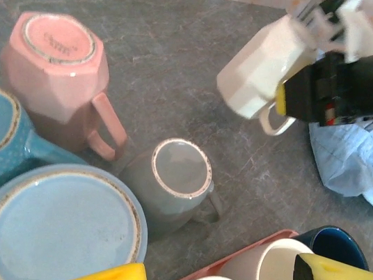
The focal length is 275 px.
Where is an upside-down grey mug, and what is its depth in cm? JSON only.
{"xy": [178, 181], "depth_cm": 21.2}
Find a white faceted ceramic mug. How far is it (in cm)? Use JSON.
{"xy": [257, 65], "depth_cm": 31.3}
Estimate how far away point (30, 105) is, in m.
0.21
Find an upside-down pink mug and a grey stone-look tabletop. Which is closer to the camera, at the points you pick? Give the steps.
Upside-down pink mug: at (56, 69), depth ≈ 19.1 cm
Grey stone-look tabletop: at (205, 41), depth ≈ 47.1 cm
Comparison: 19.1 < 47.1
Closer: upside-down pink mug
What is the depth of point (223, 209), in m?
0.34
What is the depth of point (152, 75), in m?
0.38
